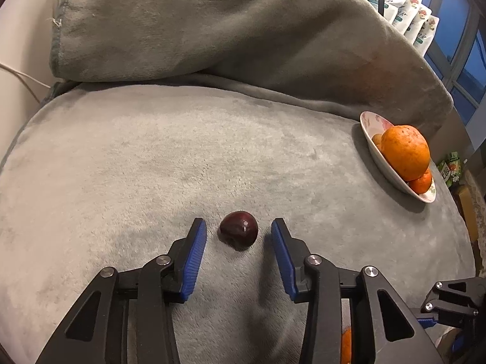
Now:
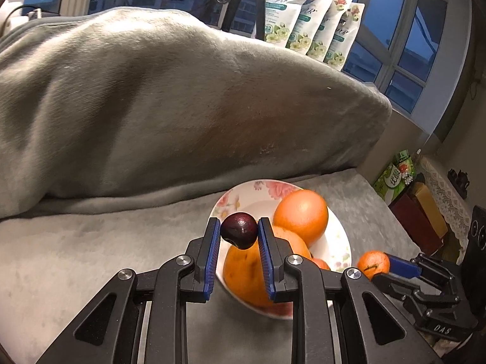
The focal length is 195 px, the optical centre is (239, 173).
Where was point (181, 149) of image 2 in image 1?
[346, 69]
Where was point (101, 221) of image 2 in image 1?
[269, 103]
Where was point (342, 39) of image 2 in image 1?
[421, 42]
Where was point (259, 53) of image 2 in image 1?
[394, 31]
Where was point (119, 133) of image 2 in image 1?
[312, 41]
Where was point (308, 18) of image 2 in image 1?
[401, 19]
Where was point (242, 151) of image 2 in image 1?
[370, 90]
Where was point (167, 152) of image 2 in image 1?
[338, 67]
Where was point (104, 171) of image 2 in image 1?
[284, 64]
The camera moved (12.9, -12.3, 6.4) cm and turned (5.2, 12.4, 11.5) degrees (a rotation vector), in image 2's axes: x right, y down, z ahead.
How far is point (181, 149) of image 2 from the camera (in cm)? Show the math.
In image 1: (346, 69)
Lens distortion: too large to triangulate
Estimated depth ≈ 18.9 cm
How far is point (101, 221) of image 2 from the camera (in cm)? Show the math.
In image 1: (269, 103)
Lens distortion: too large to triangulate
Estimated depth ≈ 17.8 cm
